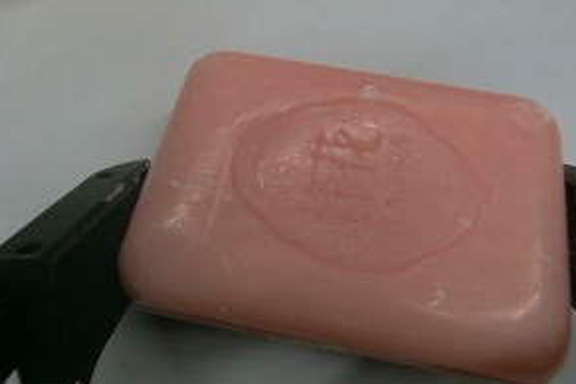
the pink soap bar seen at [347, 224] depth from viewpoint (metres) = 0.069
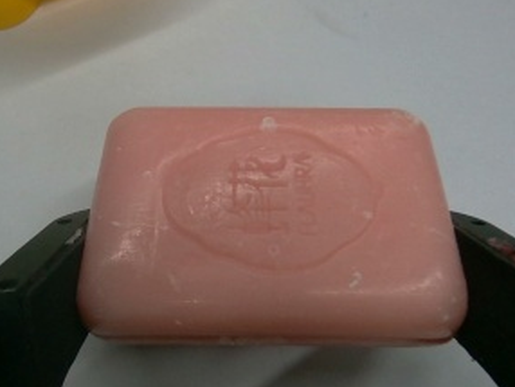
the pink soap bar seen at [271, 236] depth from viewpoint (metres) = 0.074
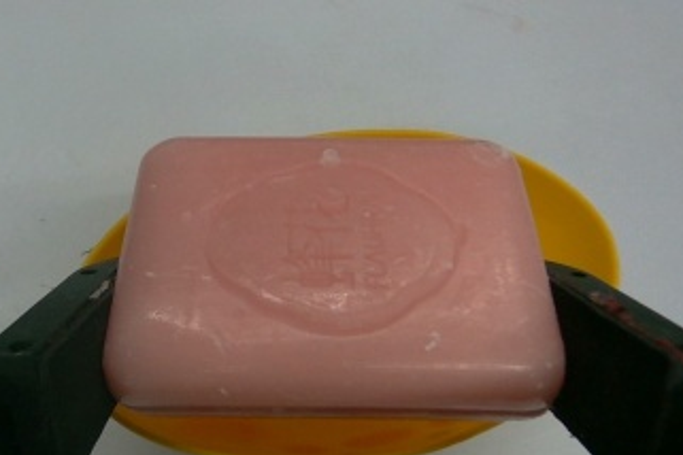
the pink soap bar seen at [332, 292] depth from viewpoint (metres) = 0.074
